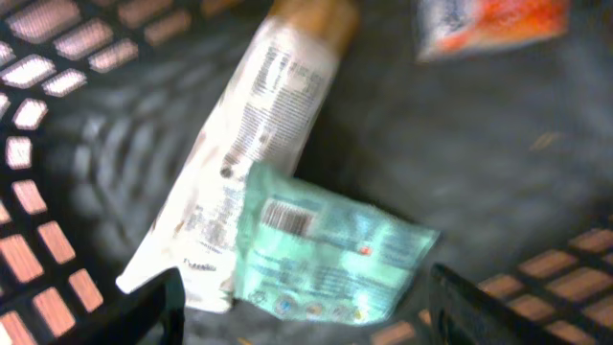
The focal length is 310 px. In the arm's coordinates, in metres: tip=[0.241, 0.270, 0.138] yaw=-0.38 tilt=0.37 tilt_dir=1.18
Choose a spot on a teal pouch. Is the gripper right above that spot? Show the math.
Teal pouch: pixel (330, 254)
Going straight down, the gripper lands at: (305, 225)
Gap right in the picture ~ 0.015 m
Gap up in the picture ~ -0.019 m
Picture right, in the arm's axes = (cos(yaw), sin(yaw)) = (cos(-0.38), sin(-0.38)) = (0.929, -0.371)
Picture up, in the arm's axes = (-sin(yaw), cos(yaw)) = (0.371, 0.929)
Move = gap right * picture right + gap up * picture up = 0.015 * (0.929, -0.371) + (-0.019) * (0.371, 0.929) = (0.007, -0.023) m
Target = tip + move = (0.241, 0.270) + (0.007, -0.023) = (0.248, 0.247) m
Length of the move = sqrt(0.007**2 + (-0.023)**2) = 0.024 m
Lined up (within 0.02 m)? 0.024 >= 0.02, so no
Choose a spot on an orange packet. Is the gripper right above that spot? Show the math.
Orange packet: pixel (466, 25)
Going straight down, the gripper lands at: (305, 225)
Gap right in the picture ~ 0.093 m
Gap up in the picture ~ 0.112 m
Picture right, in the arm's axes = (cos(yaw), sin(yaw)) = (cos(-0.38), sin(-0.38)) = (0.929, -0.371)
Picture up, in the arm's axes = (-sin(yaw), cos(yaw)) = (0.371, 0.929)
Move = gap right * picture right + gap up * picture up = 0.093 * (0.929, -0.371) + 0.112 * (0.371, 0.929) = (0.128, 0.070) m
Target = tip + move = (0.241, 0.270) + (0.128, 0.070) = (0.369, 0.340) m
Length of the move = sqrt(0.128**2 + 0.070**2) = 0.146 m
Lined up (within 0.02 m)? 0.146 >= 0.02, so no
